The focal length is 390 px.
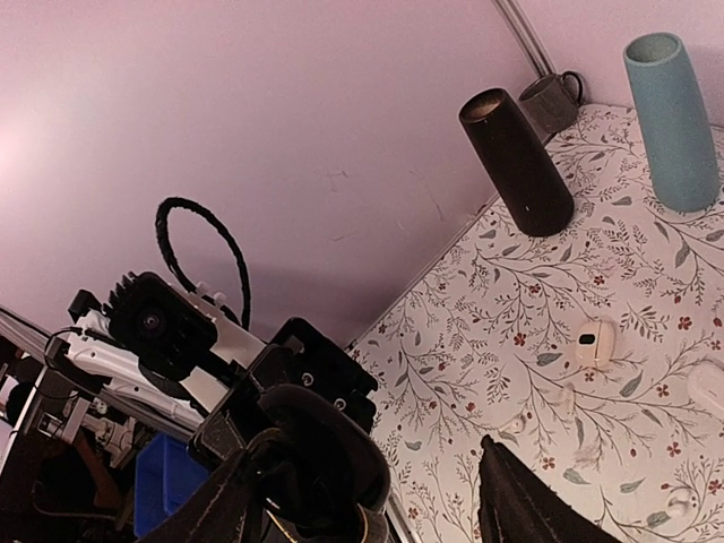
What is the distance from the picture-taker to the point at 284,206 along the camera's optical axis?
60.3 cm

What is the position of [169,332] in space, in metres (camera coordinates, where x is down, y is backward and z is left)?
(0.029, -0.165, 0.092)

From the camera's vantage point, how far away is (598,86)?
56.1 cm

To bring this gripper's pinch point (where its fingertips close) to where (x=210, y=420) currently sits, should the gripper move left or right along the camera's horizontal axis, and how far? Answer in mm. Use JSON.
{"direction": "left", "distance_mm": 77}

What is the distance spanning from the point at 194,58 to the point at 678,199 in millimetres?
679

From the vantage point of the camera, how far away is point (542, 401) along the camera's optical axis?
385 millimetres

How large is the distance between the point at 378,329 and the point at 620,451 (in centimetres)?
43.1

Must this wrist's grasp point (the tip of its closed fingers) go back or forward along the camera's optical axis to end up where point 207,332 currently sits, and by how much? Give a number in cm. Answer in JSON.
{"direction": "forward", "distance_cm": 8.3}

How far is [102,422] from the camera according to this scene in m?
1.05

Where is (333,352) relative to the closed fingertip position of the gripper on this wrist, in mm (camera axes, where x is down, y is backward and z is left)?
(-6, -117, 18)

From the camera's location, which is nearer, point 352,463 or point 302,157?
point 352,463

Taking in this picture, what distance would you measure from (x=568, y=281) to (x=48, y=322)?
830 mm

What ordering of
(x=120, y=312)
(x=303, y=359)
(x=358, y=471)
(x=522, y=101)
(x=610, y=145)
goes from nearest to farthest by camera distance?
(x=358, y=471), (x=120, y=312), (x=303, y=359), (x=610, y=145), (x=522, y=101)

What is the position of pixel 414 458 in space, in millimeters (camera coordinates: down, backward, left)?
(241, -450, -65)

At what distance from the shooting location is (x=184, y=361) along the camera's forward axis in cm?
17.1

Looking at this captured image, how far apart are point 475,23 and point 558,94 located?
19.8 cm

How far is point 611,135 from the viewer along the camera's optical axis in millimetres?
535

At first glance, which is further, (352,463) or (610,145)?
(610,145)

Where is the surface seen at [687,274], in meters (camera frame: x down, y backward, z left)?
(0.005, -0.335, -0.372)

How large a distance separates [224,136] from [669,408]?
2.152 ft

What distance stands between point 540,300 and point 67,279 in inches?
28.50

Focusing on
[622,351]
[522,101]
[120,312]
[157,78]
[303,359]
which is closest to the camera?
[120,312]

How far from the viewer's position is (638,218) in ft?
1.38

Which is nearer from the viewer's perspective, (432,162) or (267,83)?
(267,83)

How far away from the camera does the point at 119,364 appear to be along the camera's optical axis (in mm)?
330

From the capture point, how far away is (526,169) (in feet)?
1.48

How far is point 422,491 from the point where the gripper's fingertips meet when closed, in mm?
390
